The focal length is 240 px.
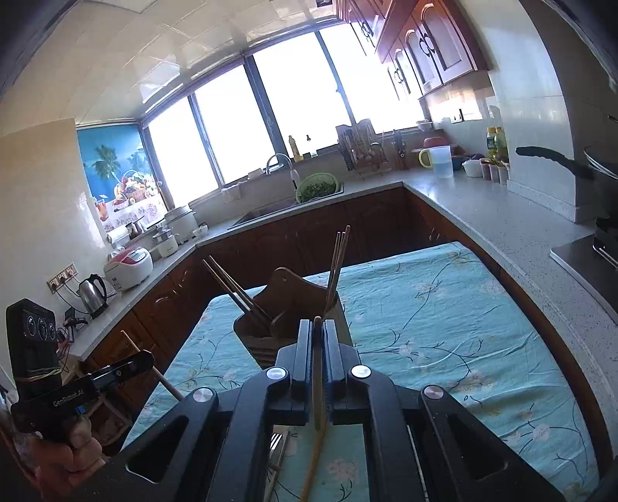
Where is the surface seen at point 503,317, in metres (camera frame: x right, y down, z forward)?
(0.312, 0.087, 0.294)

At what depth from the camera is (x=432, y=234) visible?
867 millimetres

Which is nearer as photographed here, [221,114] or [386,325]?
[386,325]

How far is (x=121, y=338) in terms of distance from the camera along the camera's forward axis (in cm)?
78.9

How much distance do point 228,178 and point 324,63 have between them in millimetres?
1278

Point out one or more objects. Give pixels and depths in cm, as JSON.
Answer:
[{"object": "counter", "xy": [483, 209], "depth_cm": 54.7}]

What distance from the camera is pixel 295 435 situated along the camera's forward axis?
0.26m

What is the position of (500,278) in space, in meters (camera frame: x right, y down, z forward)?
(0.387, 0.029, 0.383)

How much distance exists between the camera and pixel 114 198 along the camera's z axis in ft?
4.49

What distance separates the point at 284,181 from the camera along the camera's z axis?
1.69m

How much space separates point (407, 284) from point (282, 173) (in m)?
1.46

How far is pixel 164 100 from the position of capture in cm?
149.8

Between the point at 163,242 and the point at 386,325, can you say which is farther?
the point at 163,242

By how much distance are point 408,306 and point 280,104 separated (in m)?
1.81

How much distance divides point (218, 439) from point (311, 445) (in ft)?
0.83

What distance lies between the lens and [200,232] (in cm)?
161.4

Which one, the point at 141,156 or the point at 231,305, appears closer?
the point at 231,305

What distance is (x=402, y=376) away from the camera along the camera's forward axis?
292 mm
